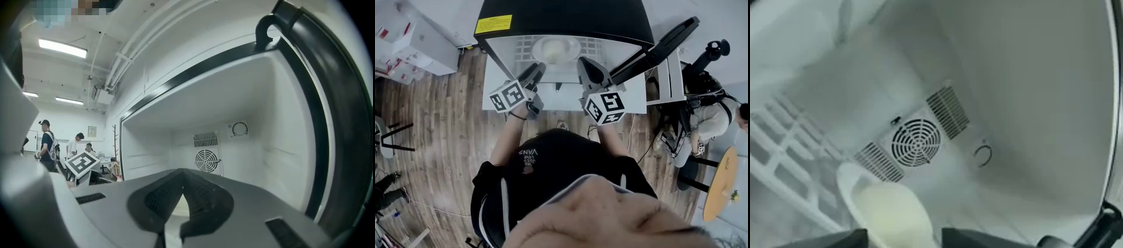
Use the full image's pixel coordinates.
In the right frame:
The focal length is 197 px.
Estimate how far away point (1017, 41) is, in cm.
17.5
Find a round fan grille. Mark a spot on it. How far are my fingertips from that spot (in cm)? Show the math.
Where the fingertips would meet: pixel (924, 223), depth ≈ 11.0 cm
Round fan grille: pixel (916, 146), depth ≈ 29.9 cm
Forward = object depth − fingertip depth = 29.9 − 11.0 = 18.9 cm
Right of the fingertips ≈ -0.1 cm
Down from the fingertips ≈ -3.3 cm
Straight-line distance = √(forward² + right² + down²) = √(18.9² + (-0.1)² + (-3.3)²) = 19.2 cm
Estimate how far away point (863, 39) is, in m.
0.231
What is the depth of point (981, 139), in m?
0.354
